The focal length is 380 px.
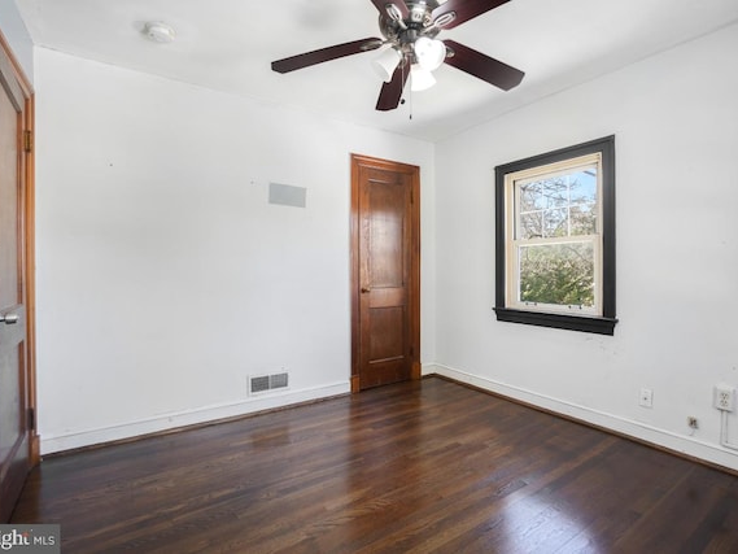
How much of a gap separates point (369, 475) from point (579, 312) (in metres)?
2.00

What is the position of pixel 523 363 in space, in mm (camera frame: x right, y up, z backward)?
(1359, -762, -3257)

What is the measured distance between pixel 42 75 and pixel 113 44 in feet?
1.60

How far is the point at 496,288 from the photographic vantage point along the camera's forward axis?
3495 millimetres

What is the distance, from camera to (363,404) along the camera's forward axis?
3.34m

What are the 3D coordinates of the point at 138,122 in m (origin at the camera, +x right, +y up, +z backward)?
(-1.61, 1.08, -2.71)

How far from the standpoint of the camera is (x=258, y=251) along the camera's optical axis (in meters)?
3.16

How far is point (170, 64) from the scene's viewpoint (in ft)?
8.63

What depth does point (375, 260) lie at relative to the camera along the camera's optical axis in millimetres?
3823

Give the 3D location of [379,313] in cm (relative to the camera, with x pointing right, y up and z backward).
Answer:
(11, -37, -385)

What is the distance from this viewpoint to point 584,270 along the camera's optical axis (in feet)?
9.44

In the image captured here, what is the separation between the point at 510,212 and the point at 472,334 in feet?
4.09

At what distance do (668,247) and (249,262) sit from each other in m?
3.00

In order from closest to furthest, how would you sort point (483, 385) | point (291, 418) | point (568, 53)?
1. point (568, 53)
2. point (291, 418)
3. point (483, 385)

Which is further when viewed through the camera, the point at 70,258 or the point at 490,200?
the point at 490,200

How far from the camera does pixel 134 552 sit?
63.4 inches

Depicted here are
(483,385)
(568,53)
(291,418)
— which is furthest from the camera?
(483,385)

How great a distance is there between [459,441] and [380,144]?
2.83 metres

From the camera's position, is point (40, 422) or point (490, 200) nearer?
point (40, 422)

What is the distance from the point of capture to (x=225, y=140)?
301cm

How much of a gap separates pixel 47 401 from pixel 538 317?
353 cm

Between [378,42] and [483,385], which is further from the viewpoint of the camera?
[483,385]

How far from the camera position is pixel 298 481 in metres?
2.12
